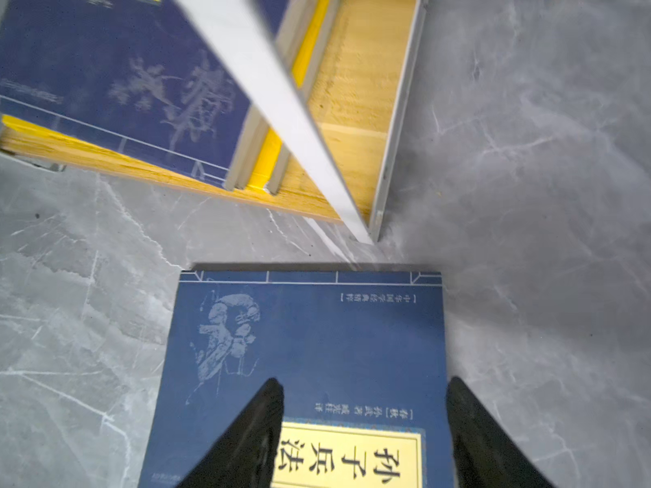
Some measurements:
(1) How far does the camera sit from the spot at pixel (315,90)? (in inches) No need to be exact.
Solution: 7
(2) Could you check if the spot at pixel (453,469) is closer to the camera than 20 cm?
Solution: Yes
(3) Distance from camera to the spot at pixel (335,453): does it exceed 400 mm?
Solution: No
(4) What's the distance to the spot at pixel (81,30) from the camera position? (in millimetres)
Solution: 187
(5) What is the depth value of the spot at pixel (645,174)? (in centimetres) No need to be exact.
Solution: 16
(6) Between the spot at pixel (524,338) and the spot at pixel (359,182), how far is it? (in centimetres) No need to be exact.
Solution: 14
